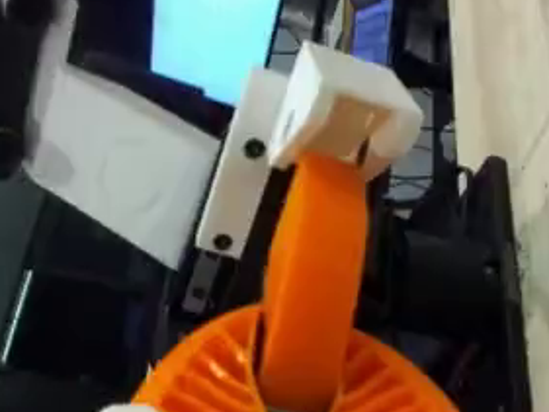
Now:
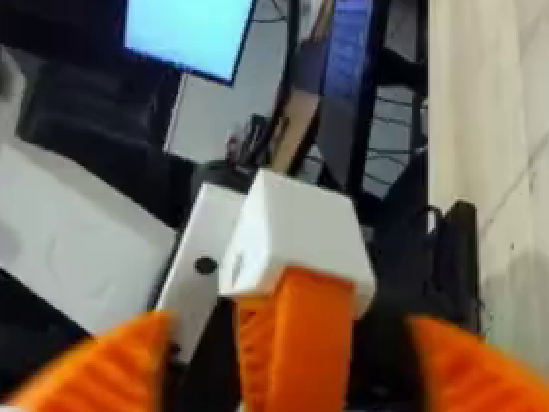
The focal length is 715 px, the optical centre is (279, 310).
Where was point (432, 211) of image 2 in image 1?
[464, 172]
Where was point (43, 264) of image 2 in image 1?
[98, 183]
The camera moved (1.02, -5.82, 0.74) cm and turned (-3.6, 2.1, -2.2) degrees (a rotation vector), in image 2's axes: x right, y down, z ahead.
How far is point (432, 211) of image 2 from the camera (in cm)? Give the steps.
Match in image 1: (464, 172)
Lens distortion: small
With the camera's turn undone = (464, 172) rotated by (3.6, -2.1, 2.2) degrees = (445, 133)
Disparity in y = 133 − 211 = -78 px
Pixels from centre = 133 − 310 = -177 px
Depth = (focal length × move down − pixels from centre × move ahead) ÷ disparity = (715 × (-5.82) − (-177) × 0.74) ÷ (-78) = (-4161.3 − (-130.98)) ÷ (-78) = -4030.32 ÷ (-78) = 51.7 cm
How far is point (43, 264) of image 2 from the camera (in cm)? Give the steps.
Match in image 1: (98, 183)
Lens distortion: small
With the camera's turn undone = (98, 183) rotated by (3.6, -2.1, 2.2) degrees = (73, 127)
Disparity in y = 127 − 264 = -137 px
Pixels from centre = 127 − 310 = -183 px
Depth = (focal length × move down − pixels from centre × move ahead) ÷ disparity = (715 × (-5.82) − (-183) × 0.74) ÷ (-137) = (-4161.3 − (-135.42)) ÷ (-137) = -4025.88 ÷ (-137) = 29.4 cm
